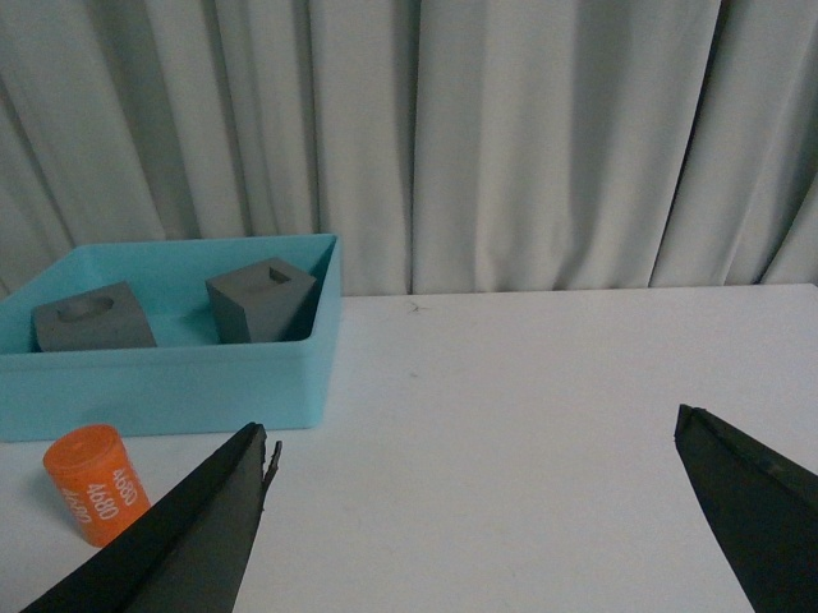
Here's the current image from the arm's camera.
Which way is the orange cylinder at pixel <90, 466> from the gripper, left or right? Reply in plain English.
To center on the orange cylinder at pixel <90, 466>, the arm must translate left.

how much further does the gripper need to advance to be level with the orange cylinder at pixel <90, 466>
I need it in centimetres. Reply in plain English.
For the fingertips to be even with the orange cylinder at pixel <90, 466>, the arm must advance 17.3 centimetres.

